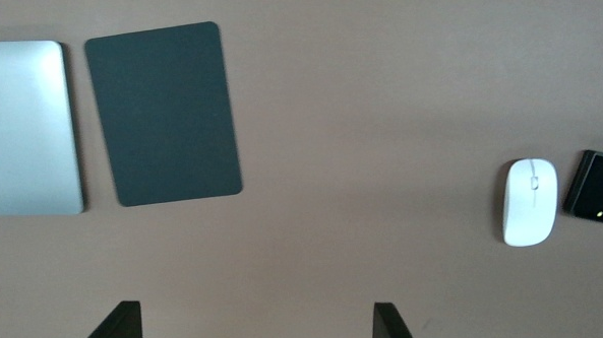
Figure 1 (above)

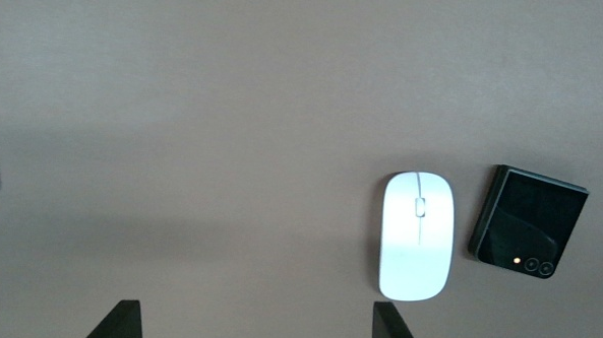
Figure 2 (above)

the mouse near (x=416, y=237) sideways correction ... right by 12 centimetres
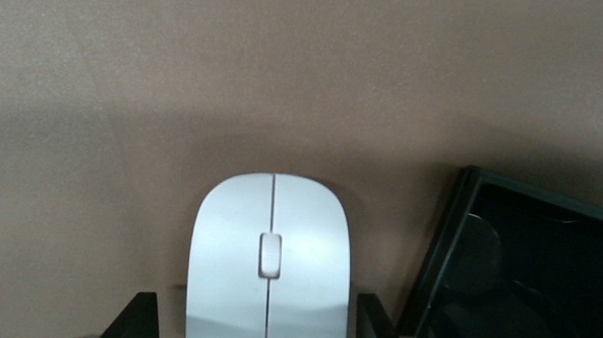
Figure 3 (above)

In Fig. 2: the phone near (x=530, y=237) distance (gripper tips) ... 27 centimetres
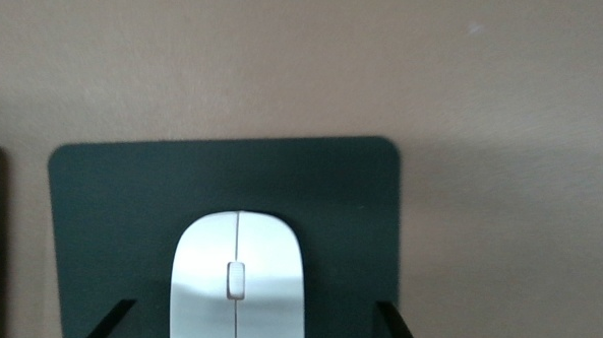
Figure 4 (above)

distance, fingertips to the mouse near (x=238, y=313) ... 1 centimetre
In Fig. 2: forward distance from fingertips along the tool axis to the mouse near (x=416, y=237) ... 15 centimetres
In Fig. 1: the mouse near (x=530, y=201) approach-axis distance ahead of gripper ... 31 centimetres
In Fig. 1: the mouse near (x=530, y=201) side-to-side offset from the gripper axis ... right by 31 centimetres
